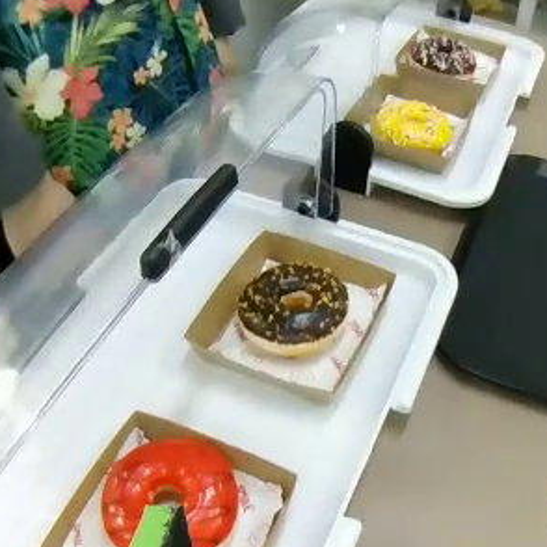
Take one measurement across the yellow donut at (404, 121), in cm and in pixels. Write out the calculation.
Actual size ≈ 9.1 cm
Edge pixels: (374, 118), (453, 131)
Size in pixels = √((453 - 374)² + (131 - 118)²) = 80 px
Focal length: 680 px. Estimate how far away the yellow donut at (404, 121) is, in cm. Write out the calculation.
Distance from the camera = focal length · actual size / size in pixels = 680 · 9.1 / 80 = 77.3 cm
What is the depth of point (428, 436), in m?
0.52
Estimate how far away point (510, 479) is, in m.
0.49
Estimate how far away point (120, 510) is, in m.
0.42
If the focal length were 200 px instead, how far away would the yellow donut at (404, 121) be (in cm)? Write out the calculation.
Distance from the camera = focal length · actual size / size in pixels = 200 · 9.1 / 80 = 22.8 cm
